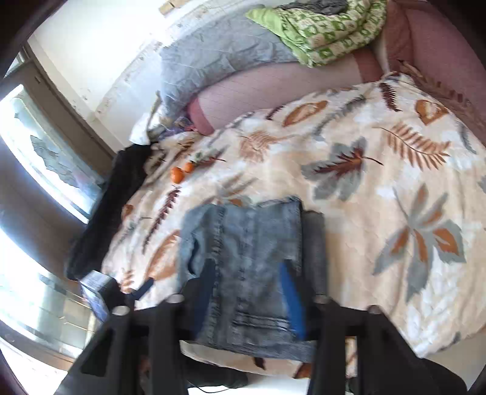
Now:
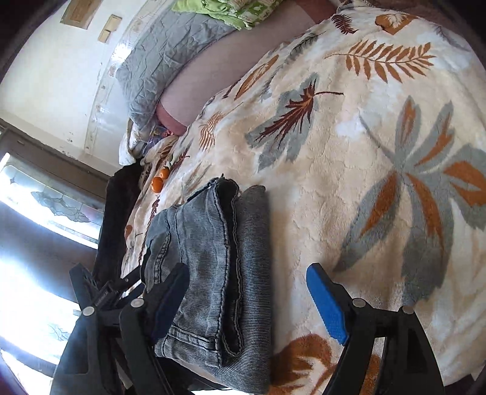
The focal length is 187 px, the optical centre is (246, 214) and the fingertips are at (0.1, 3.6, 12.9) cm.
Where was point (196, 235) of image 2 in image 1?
[267, 235]
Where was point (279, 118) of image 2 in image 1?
[332, 164]
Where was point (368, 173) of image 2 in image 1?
[393, 223]
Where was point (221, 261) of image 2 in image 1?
[293, 259]
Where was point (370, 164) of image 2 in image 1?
[395, 218]
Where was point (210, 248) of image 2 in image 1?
[281, 247]
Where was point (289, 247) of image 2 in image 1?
[341, 258]
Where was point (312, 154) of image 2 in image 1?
[360, 202]
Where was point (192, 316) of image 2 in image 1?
[262, 303]
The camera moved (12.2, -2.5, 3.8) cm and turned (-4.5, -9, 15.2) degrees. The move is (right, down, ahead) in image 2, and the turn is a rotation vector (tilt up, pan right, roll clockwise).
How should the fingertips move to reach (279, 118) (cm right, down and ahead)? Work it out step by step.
In image 1: (332, 164)
Lens distortion: too large to triangulate
Depth by eye ≈ 23.4 cm
Right of the camera ≈ 4.6 cm
Down from the camera ≈ -13.4 cm
From the fingertips = (right, down, depth) - fingertips = (4.6, -13.4, 23.4) - (0.1, 3.6, 12.9) = (4.5, -17.0, 10.5) cm
Between the fingers? no
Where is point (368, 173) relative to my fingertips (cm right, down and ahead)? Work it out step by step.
In image 1: (393, 223)
Lens distortion: too large to triangulate
Depth by eye ≈ 11.5 cm
Right of the camera ≈ 9.1 cm
Down from the camera ≈ -3.1 cm
From the fingertips = (right, down, depth) - fingertips = (9.1, -3.1, 11.5) - (0.1, 3.6, 12.9) = (9.0, -6.7, -1.4) cm
Between the fingers? no
